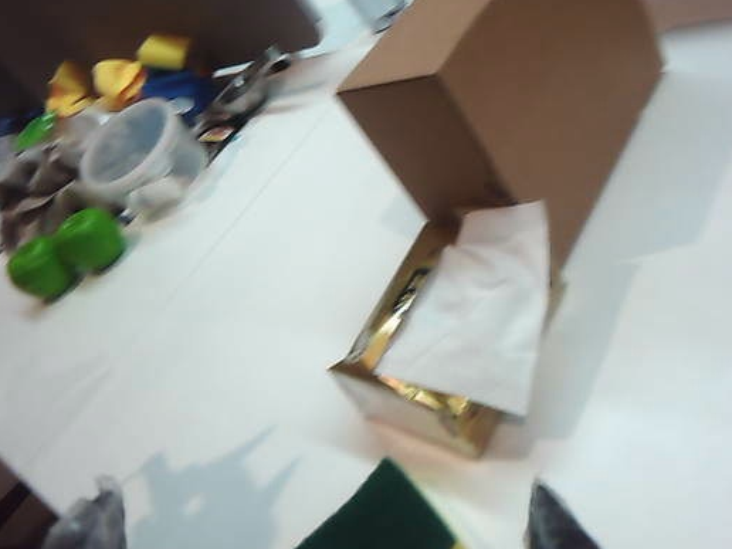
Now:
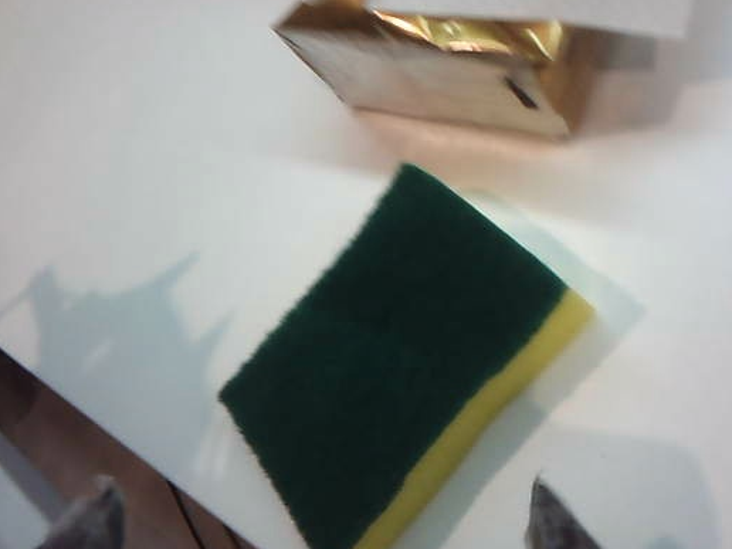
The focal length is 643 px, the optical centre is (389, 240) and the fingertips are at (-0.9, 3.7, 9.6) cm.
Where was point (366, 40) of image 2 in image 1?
[372, 386]
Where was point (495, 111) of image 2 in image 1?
[438, 435]
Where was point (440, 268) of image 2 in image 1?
[395, 521]
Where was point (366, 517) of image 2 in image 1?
out of view
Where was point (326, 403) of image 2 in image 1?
out of view
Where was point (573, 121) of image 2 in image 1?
[482, 448]
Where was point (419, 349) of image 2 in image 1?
out of view
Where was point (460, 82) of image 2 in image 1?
[418, 417]
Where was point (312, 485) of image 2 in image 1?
out of view
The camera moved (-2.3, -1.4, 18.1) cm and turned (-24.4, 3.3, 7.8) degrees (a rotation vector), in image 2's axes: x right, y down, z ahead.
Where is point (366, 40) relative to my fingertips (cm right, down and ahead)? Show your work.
Match in image 1: (372, 386)
Lens distortion: small
With the camera's turn undone = (372, 386) rotated by (24.4, -3.3, -7.8) degrees = (336, 112)
Shift in y = 112 − 40 = 72 px
Pixels from centre = 112 − 240 = -128 px
Depth = (focal length × move down − pixels from centre × move ahead) / shift = (643 × (-1.4) − (-128) × 18.1) / 72 = (-900.2 − (-2316.8)) / 72 = 1416.6 / 72 = 19.7 cm
Right of the camera = (x − centre x) × depth / focal length = (366 − 389) × 19.7 / 643 = -0.7 cm
Down from the camera = (y − centre y) × depth / focal length = (40 − 240) × 19.7 / 643 = -6.1 cm
Offset = (right, down, depth) − fingertips = (-0.7, -6.1, 19.7) − (-0.9, 3.7, 9.6) = (0.2, -9.8, 10.1) cm
Between the fingers? no
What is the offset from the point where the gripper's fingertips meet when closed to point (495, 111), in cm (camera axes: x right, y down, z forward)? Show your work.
Match in image 1: (438, 435)
Lens distortion: small
With the camera's turn undone = (438, 435) rotated by (24.4, -3.3, -7.8) degrees = (406, 150)
Shift in x = 406 − 495 = -89 px
Pixels from centre = 406 − 389 = 17 px
Depth = (focal length × move right − pixels from centre × move ahead) / shift = (643 × (-2.3) − 17 × 18.1) / (-89) = (-1478.9 − 307.7) / (-89) = -1786.6 / (-89) = 20.1 cm
Right of the camera = (x − centre x) × depth / focal length = (495 − 389) × 20.1 / 643 = 3.3 cm
Down from the camera = (y − centre y) × depth / focal length = (111 − 240) × 20.1 / 643 = -4.0 cm
Offset = (right, down, depth) − fingertips = (3.3, -4.0, 20.1) − (-0.9, 3.7, 9.6) = (4.2, -7.7, 10.5) cm
Between the fingers? no
